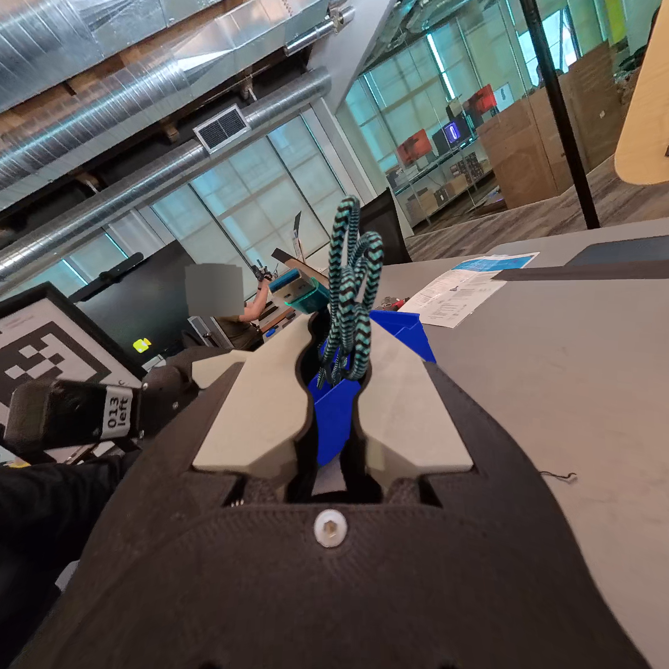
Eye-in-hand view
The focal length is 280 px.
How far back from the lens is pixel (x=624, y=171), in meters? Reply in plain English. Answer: Its depth is about 0.301 metres.
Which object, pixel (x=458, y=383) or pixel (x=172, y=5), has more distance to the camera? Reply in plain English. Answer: Pixel (x=172, y=5) is deeper.
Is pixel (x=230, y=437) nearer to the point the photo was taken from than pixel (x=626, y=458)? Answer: Yes.
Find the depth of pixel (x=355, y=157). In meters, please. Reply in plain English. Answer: It's roughly 4.797 metres from the lens.
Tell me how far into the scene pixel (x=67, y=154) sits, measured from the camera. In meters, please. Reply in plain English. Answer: 2.469 metres, roughly.
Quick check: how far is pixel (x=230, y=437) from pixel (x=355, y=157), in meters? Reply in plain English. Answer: 5.638 metres
